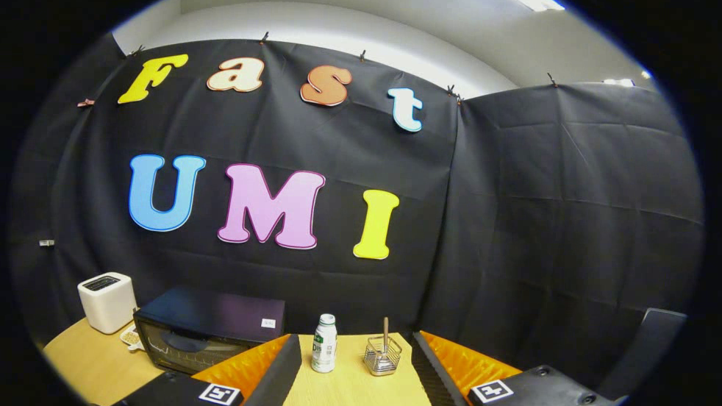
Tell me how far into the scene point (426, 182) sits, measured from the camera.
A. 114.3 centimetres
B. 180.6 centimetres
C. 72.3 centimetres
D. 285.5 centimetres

A. 114.3 centimetres

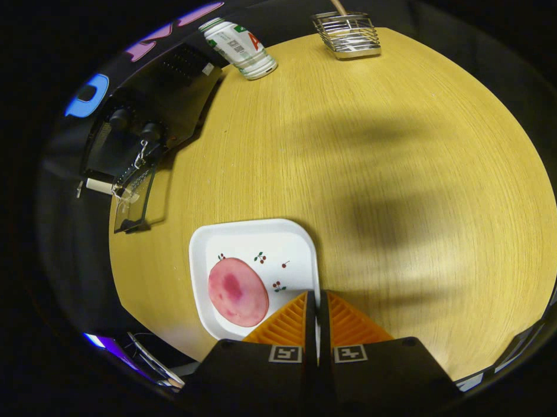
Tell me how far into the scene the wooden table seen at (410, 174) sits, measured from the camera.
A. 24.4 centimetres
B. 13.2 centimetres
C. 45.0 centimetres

B. 13.2 centimetres

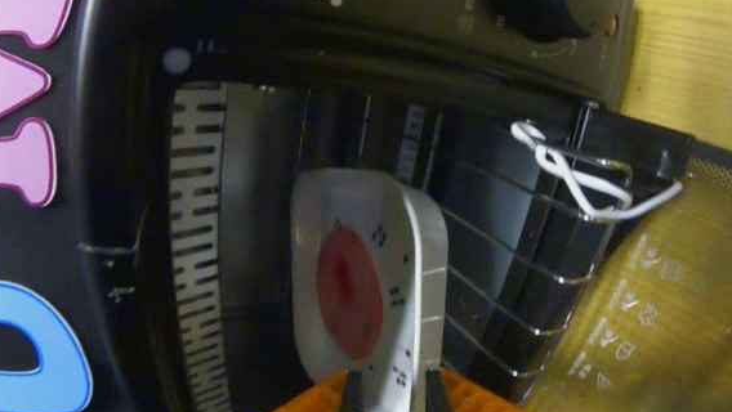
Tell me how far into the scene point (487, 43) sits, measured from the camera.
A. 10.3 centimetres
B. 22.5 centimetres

A. 10.3 centimetres

